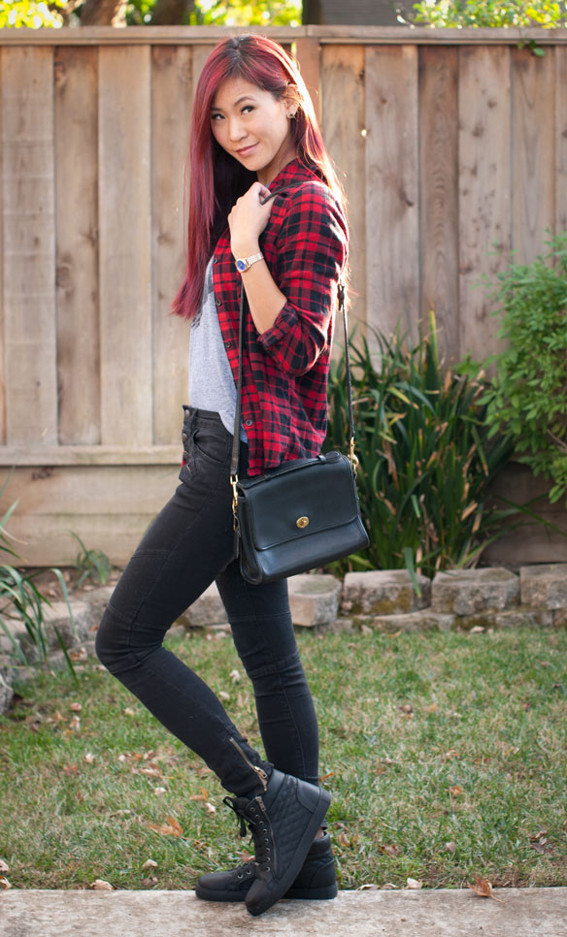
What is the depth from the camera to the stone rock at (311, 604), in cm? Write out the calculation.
Edge pixels: (314, 573), (314, 628)
Real size across the line of sight ≈ 23.9 cm
Size in the image = 628 - 573 = 55 px
Focal length ≈ 930 px
Distance from the camera = focal length · real size / size in the image = 930 · 23.9 / 55 = 404.1 cm
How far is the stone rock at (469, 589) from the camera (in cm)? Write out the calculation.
Edge pixels: (430, 595), (519, 590)
Real size across the line of sight ≈ 39.8 cm
Size in the image = √((519 - 430)² + (595 - 590)²) = 89 px
Distance from the camera = focal length · real size / size in the image = 930 · 39.8 / 89 = 415.9 cm
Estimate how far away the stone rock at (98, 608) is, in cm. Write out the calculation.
Edge pixels: (107, 586), (89, 631)
Real size across the line of sight ≈ 21.9 cm
Size in the image = √((107 - 89)² + (631 - 586)²) = 48 px
Distance from the camera = focal length · real size / size in the image = 930 · 21.9 / 48 = 424.3 cm
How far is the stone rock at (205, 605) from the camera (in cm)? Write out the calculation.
Edge pixels: (178, 620), (227, 620)
Real size across the line of sight ≈ 22.2 cm
Size in the image = 227 - 178 = 49 px
Distance from the camera = focal length · real size / size in the image = 930 · 22.2 / 49 = 421.3 cm
